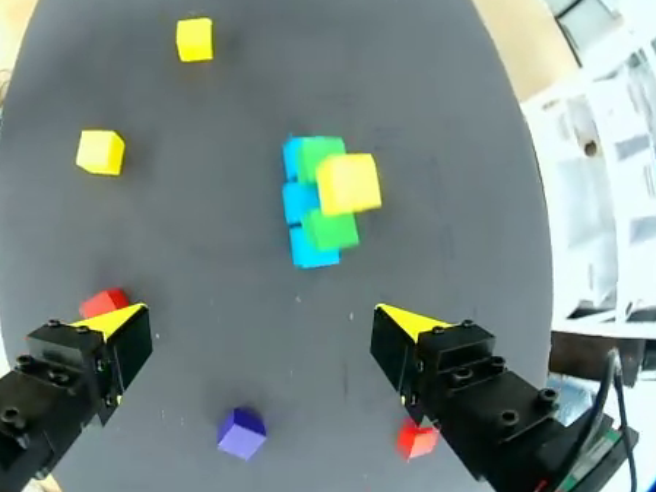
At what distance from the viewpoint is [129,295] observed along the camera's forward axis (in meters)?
0.22

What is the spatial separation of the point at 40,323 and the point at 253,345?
20.4 centimetres

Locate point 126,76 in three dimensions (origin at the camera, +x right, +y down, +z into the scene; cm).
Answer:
(-18.8, -15.9, 21.4)

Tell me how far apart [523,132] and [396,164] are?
0.24 metres

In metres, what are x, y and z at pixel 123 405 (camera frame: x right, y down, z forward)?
(-0.173, 0.155, 0.208)

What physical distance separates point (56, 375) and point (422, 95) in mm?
370

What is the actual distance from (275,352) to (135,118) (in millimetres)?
242

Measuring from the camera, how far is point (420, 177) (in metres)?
0.30

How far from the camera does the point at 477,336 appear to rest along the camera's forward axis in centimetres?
8.1

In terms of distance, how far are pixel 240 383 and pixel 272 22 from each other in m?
0.35

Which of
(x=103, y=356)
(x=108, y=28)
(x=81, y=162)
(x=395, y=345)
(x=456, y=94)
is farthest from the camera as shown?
(x=456, y=94)

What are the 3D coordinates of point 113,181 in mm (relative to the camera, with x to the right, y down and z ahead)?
(-181, -51, 213)

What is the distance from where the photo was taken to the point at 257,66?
253mm

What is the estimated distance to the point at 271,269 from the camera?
0.25m

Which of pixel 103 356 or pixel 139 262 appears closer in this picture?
pixel 103 356

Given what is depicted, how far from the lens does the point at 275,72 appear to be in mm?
258

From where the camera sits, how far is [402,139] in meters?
0.29

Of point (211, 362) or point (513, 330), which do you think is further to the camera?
point (513, 330)

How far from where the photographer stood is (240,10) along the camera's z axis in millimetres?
249

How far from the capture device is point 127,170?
0.22 metres

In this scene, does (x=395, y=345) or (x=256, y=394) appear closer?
(x=395, y=345)

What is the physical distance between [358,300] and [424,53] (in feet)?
0.97

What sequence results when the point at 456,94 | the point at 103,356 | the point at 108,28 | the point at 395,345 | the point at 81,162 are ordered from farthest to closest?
the point at 456,94
the point at 108,28
the point at 81,162
the point at 395,345
the point at 103,356
